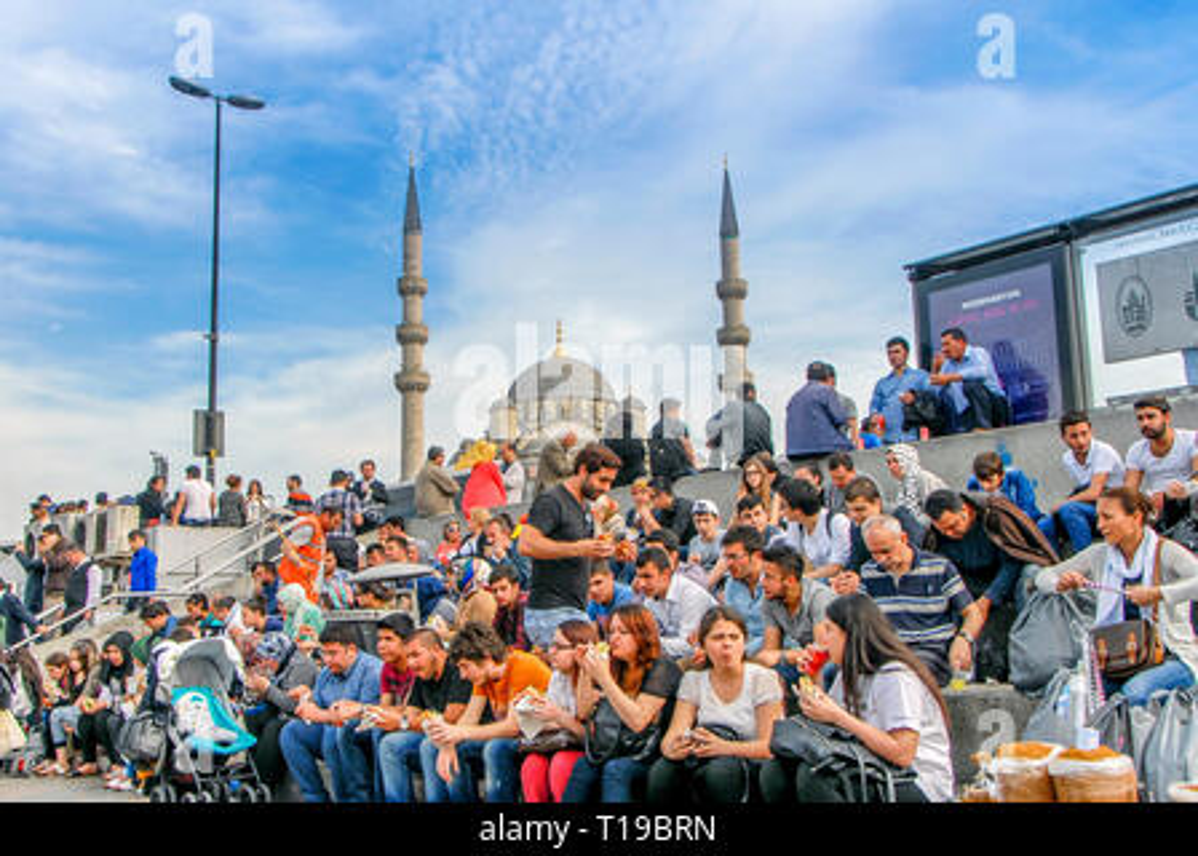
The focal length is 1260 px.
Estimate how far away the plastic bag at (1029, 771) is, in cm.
425.4
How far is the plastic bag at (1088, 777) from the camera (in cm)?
412.1
